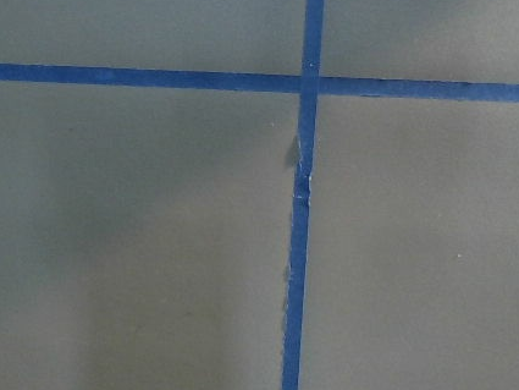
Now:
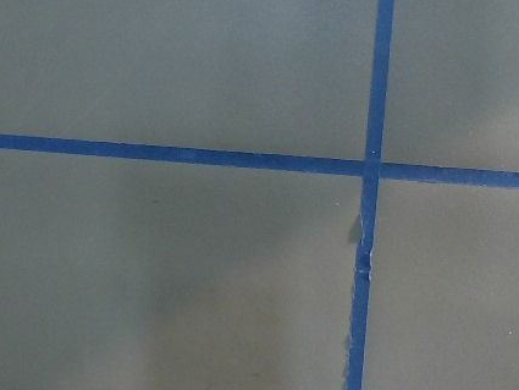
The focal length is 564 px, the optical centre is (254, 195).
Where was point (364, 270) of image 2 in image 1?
[303, 196]
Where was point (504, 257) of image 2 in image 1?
[453, 175]
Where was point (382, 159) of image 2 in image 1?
[321, 73]
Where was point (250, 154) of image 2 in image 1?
[175, 72]
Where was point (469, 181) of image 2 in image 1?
[415, 94]
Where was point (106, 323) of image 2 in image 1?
[24, 265]
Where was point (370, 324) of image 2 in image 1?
[311, 254]
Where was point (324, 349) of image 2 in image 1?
[262, 282]
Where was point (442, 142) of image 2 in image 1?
[385, 52]
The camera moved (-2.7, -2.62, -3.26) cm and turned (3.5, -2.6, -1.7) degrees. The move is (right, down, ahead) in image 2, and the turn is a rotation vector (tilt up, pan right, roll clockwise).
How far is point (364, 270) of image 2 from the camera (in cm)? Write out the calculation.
Match in image 1: (303, 196)
Lens distortion: small
With the camera's turn undone = (303, 196) rotated by (-3.5, 2.6, 1.7) degrees = (328, 232)
Shift in y = 232 - 270 = -38 px
Pixels from centre = 232 - 195 = 37 px
Depth = (focal length × move down - pixels from centre × move ahead) / shift = (564 × (-2.62) - 37 × (-3.26)) / (-38) = (-1477.68 - (-120.62)) / (-38) = -1357.06 / (-38) = 35.7 cm
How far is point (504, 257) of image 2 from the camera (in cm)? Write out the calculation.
Match in image 1: (453, 175)
Lens distortion: small
With the camera's turn undone = (453, 175) rotated by (-3.5, 2.6, 1.7) degrees = (482, 216)
Shift in y = 216 - 257 = -41 px
Pixels from centre = 216 - 195 = 21 px
Depth = (focal length × move down - pixels from centre × move ahead) / shift = (564 × (-2.62) - 21 × (-3.26)) / (-41) = (-1477.68 - (-68.46)) / (-41) = -1409.22 / (-41) = 34.4 cm
